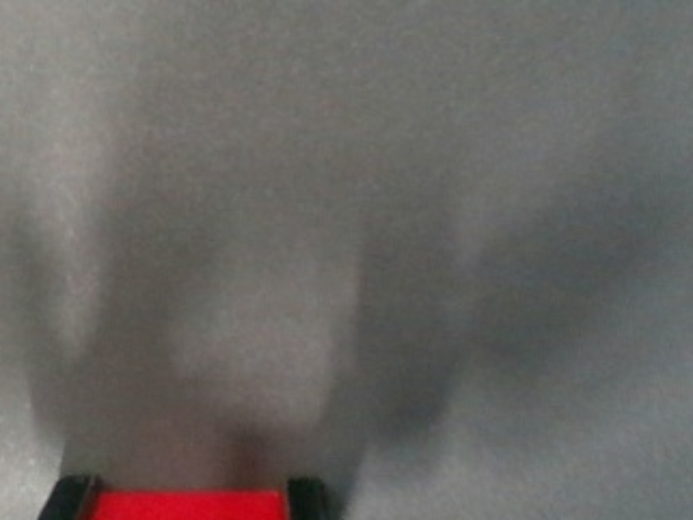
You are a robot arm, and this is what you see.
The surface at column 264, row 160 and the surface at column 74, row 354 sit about 46 mm from each other.
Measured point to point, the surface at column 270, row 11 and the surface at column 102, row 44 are 26 mm apart.
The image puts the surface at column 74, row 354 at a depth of 138 mm.
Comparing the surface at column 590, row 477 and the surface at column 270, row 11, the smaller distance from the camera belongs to the surface at column 270, row 11.
